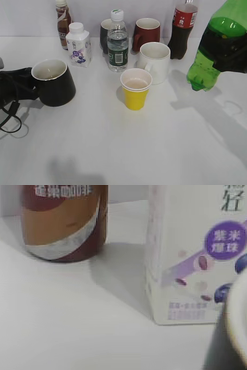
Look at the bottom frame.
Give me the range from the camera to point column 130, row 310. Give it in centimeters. 24.9
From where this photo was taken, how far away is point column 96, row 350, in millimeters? 217
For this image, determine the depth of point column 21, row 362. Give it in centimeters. 20.6
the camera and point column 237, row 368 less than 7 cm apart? No
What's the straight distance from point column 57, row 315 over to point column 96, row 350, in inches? 1.4
